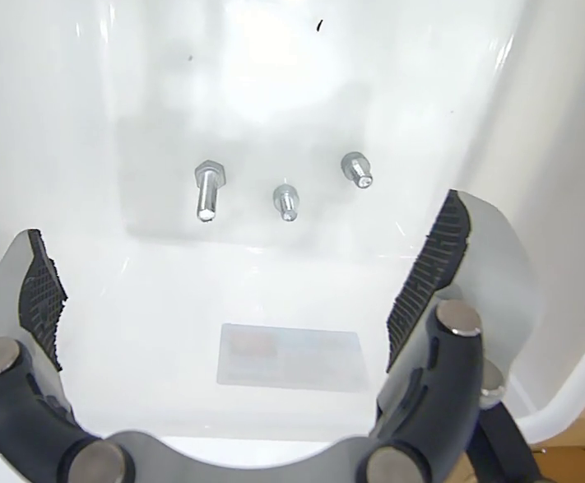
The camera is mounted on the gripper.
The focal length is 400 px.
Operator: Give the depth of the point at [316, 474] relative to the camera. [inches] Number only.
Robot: 2.5
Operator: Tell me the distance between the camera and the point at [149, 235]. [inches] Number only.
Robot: 8.2
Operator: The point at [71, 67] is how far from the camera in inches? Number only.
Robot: 6.0
